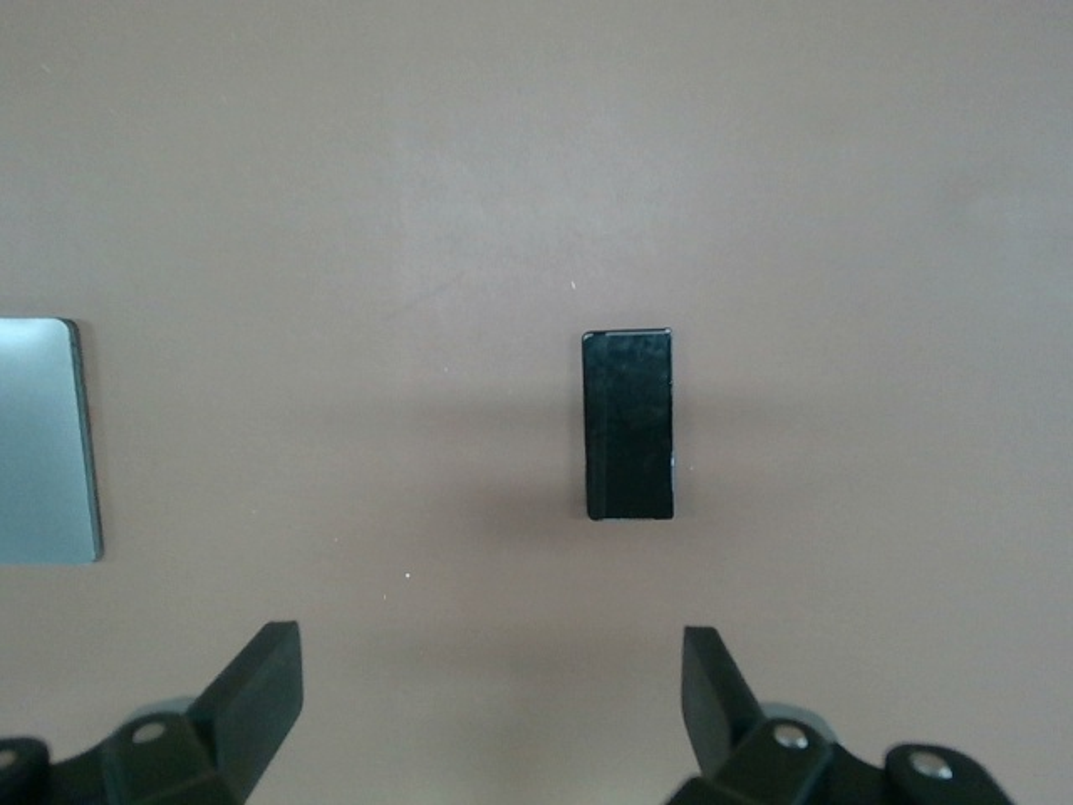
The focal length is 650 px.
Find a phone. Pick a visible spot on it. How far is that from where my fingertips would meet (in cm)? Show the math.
Where the fingertips would meet: at (498, 641), depth ≈ 16.4 cm
Phone: at (627, 426), depth ≈ 53.1 cm
Ahead = object depth - fingertip depth = 53.1 - 16.4 = 36.7 cm
Right of the fingertips ≈ 8.2 cm
Down from the fingertips ≈ -4.2 cm
Total distance = √(ahead² + right² + down²) = √(36.7² + 8.2² + (-4.2)²) = 37.8 cm
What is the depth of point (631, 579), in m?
0.556
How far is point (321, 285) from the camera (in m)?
0.523
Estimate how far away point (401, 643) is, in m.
0.570
